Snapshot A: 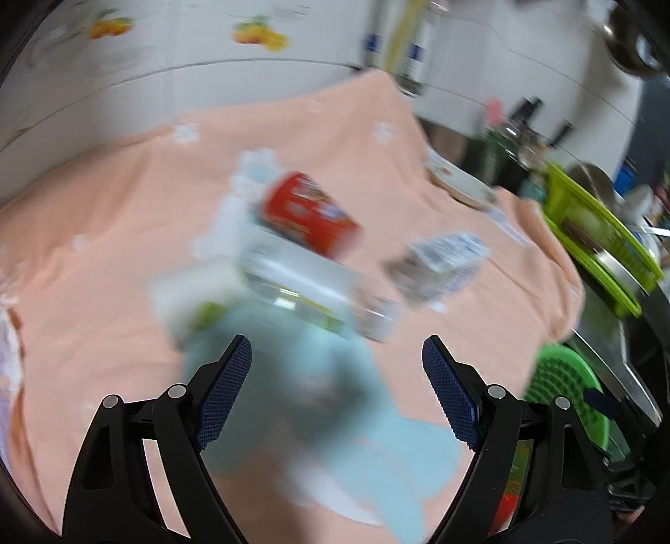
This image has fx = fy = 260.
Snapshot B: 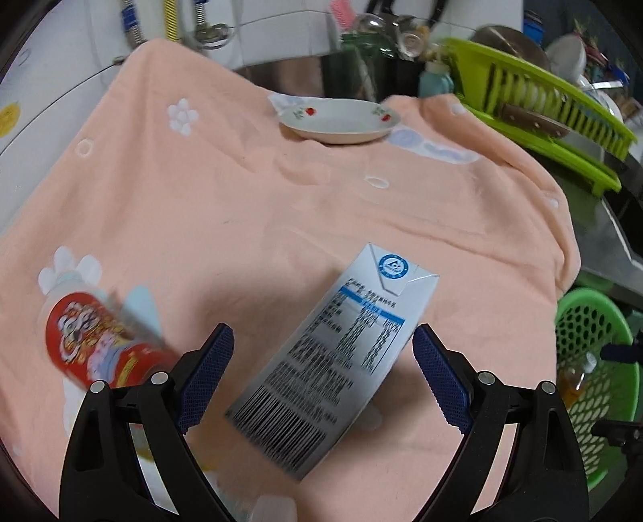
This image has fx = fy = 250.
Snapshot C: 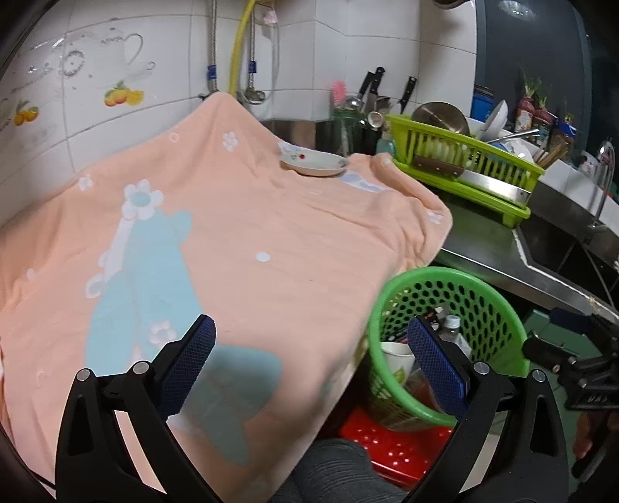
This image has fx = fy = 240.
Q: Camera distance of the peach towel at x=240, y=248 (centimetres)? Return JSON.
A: {"value_cm": 33.7}
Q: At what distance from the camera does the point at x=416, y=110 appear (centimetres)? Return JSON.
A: {"value_cm": 52.2}
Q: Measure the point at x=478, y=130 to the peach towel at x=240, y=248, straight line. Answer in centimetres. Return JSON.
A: {"value_cm": 80.3}
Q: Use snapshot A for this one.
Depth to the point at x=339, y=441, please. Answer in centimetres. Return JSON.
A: {"value_cm": 17.0}
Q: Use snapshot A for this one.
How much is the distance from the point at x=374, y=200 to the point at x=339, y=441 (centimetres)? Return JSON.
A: {"value_cm": 36.1}
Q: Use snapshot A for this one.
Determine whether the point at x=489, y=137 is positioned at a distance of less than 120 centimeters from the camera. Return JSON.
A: {"value": true}
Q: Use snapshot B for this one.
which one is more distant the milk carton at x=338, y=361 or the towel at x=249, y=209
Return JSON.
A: {"value": "towel"}
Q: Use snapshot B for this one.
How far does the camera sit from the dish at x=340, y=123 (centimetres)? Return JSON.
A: {"value_cm": 35.5}
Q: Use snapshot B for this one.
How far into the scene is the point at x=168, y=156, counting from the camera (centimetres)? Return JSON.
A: {"value_cm": 23.3}
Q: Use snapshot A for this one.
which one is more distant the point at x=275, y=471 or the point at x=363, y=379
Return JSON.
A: {"value": "point at x=363, y=379"}
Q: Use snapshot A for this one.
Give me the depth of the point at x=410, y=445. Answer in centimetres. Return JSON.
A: {"value_cm": 17.1}
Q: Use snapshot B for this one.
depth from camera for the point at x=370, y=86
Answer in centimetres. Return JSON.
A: {"value_cm": 41.6}
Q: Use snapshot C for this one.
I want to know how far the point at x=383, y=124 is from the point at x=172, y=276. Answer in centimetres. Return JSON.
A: {"value_cm": 67.2}
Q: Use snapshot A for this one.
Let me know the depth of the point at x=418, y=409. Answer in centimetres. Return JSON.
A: {"value_cm": 19.5}
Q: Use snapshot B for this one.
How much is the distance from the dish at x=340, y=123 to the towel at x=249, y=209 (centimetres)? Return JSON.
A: {"value_cm": 22.6}
